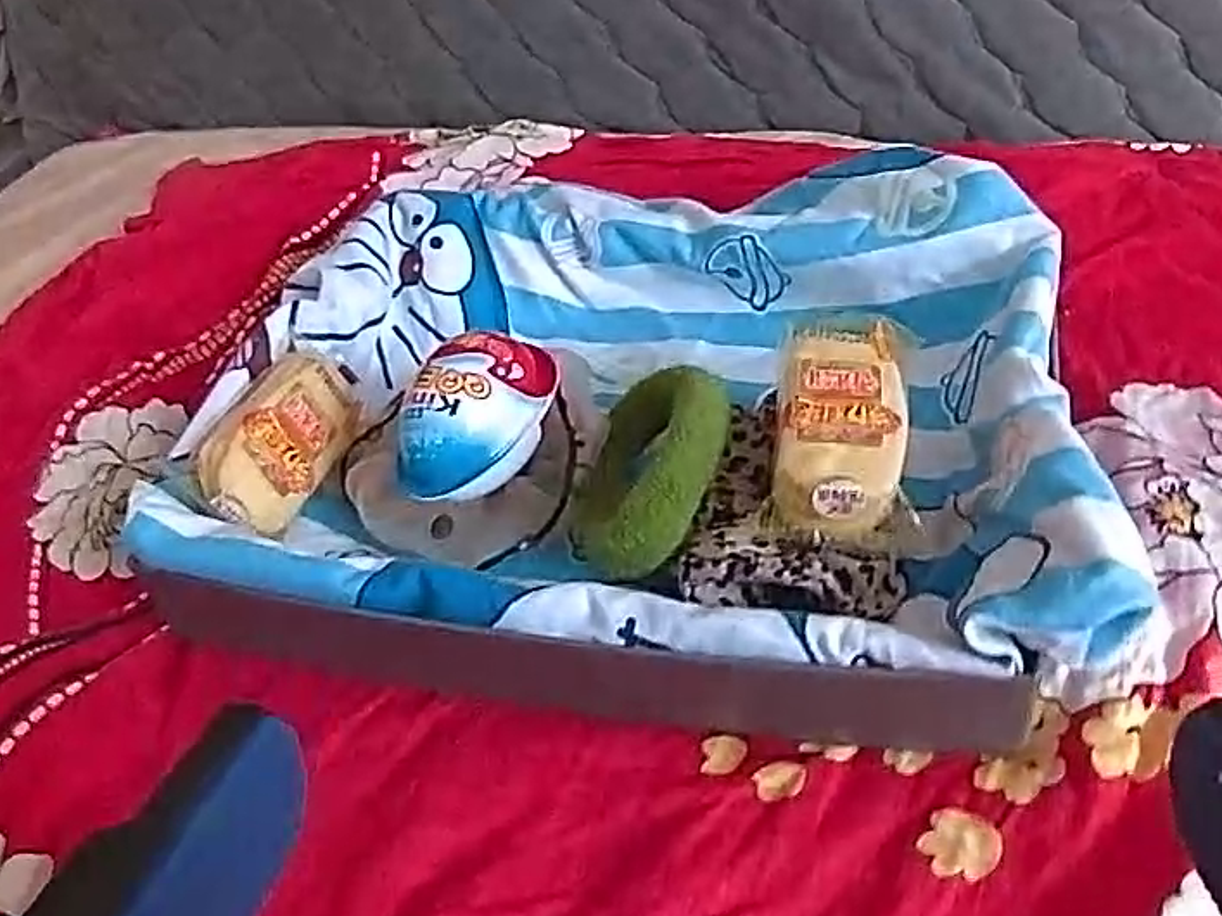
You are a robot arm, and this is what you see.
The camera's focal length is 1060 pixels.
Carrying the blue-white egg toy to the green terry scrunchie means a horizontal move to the right in the frame.
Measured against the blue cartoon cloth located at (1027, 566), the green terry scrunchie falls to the left in the image.
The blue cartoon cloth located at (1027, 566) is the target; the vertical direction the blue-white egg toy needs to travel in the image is down.
